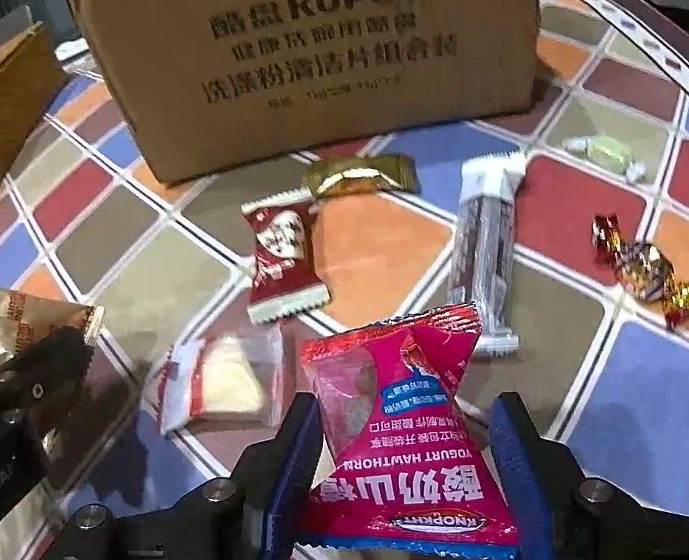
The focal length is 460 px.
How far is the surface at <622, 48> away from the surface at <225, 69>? approximately 0.305 m
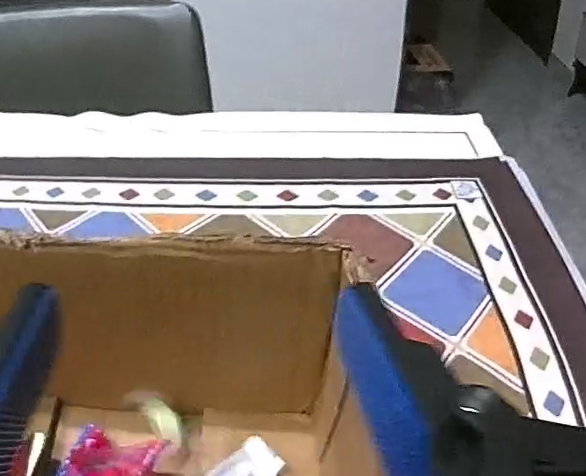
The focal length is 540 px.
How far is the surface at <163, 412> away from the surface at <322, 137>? approximately 0.347 m
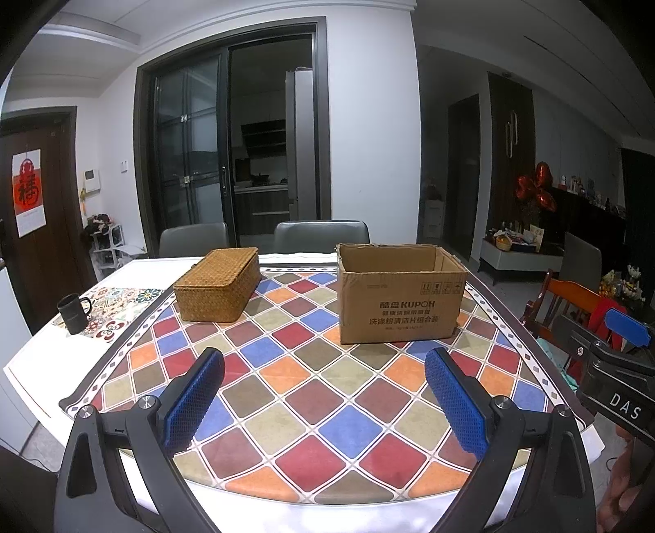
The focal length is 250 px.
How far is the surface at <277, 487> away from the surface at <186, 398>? approximately 0.246 m
